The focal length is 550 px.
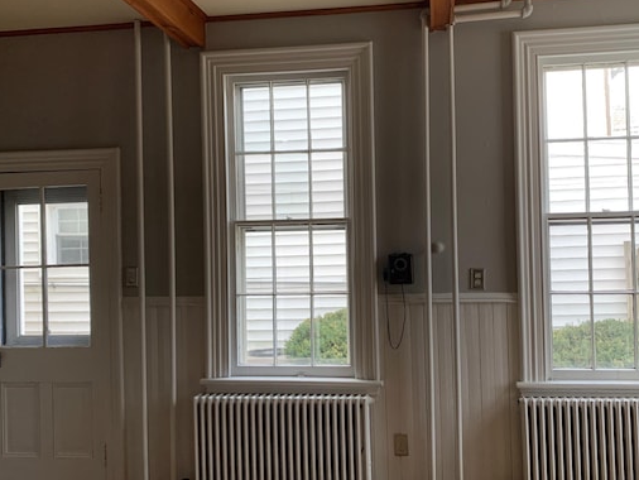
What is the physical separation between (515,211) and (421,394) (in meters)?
1.10

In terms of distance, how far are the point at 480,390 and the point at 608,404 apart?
622mm

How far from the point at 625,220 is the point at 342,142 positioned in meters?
1.56

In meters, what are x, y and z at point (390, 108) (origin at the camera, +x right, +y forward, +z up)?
(0.39, 3.00, 0.72)

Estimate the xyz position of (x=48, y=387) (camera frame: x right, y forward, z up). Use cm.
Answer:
(-157, 332, -86)

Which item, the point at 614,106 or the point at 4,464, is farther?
the point at 4,464

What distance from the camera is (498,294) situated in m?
2.90

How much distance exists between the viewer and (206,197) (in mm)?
3130

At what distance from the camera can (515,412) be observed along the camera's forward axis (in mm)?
2877

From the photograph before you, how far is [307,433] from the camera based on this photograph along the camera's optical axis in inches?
116

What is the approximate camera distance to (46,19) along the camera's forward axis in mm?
3199

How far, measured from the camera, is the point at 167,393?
10.5ft

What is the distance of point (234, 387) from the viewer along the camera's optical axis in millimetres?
3085

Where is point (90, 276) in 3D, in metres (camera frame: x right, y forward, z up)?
(-1.32, 3.29, -0.21)

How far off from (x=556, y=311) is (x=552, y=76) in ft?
4.15

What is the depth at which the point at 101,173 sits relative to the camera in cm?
327

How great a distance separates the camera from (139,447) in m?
3.22

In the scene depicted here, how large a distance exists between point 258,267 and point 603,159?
197 cm

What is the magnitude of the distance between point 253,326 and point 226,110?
123cm
